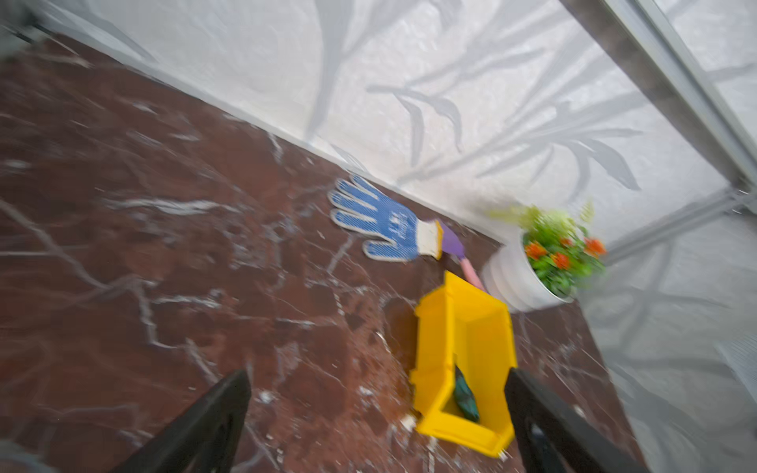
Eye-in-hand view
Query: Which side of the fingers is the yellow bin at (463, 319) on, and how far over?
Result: 14.1 centimeters right.
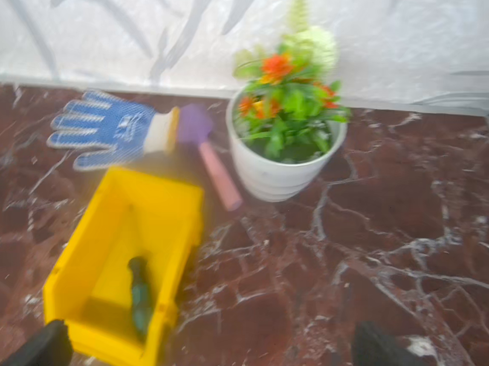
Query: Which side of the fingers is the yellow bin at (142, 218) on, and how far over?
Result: 9.7 centimeters left.
